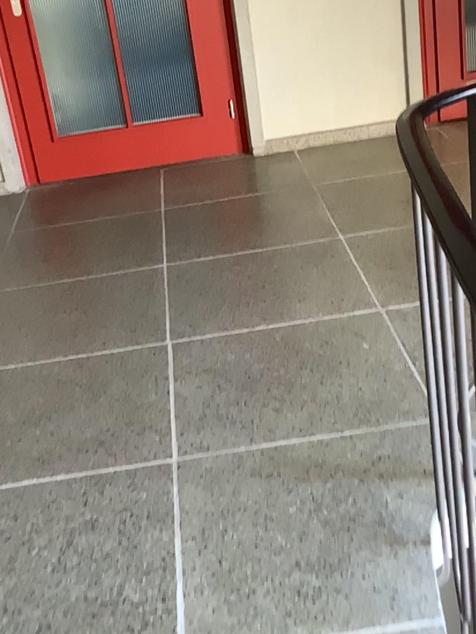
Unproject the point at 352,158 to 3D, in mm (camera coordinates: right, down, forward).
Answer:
(547, -760, 4639)

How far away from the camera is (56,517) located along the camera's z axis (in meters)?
2.33

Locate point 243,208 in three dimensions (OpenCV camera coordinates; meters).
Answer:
(0.02, -0.47, 4.16)

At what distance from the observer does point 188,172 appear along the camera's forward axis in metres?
4.74

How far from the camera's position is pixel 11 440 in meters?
2.68

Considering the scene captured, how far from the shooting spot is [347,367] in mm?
2817

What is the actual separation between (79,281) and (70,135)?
151cm

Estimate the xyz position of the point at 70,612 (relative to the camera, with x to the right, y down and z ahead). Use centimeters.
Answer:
(-35, 61, 203)

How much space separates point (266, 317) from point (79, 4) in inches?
89.9

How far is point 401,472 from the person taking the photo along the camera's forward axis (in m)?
2.34

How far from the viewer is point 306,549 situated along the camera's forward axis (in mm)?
2123

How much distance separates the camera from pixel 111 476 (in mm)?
2466

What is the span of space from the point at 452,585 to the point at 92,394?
1.55m

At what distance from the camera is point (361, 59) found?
475 cm

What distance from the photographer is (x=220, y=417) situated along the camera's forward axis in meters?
2.66
